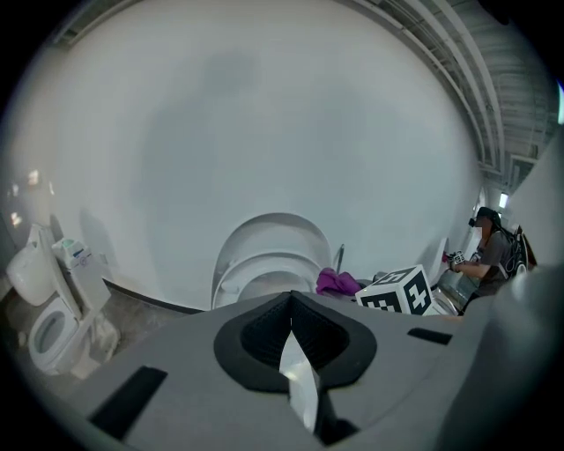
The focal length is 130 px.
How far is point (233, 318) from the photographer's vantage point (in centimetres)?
6.6

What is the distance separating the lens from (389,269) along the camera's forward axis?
0.978 meters

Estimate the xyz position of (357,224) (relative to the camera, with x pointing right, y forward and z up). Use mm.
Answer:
(426, 755, 10)

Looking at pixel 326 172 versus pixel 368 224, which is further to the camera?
pixel 368 224

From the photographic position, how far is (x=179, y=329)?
1.90 inches

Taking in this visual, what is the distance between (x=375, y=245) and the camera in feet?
2.765

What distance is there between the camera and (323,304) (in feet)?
0.283

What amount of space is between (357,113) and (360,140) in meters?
0.150

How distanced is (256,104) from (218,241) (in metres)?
0.689

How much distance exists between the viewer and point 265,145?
21.11 inches

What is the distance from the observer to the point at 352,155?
1.988 ft

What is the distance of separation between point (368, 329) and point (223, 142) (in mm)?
692

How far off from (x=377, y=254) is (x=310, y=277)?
2.560 ft

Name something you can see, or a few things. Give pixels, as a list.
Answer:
- person [489,250]

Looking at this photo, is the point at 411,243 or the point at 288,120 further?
the point at 411,243

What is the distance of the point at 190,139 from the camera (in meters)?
0.463

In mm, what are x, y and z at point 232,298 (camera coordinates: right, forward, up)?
(-156, 339, -207)

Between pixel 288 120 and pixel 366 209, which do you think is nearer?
pixel 288 120
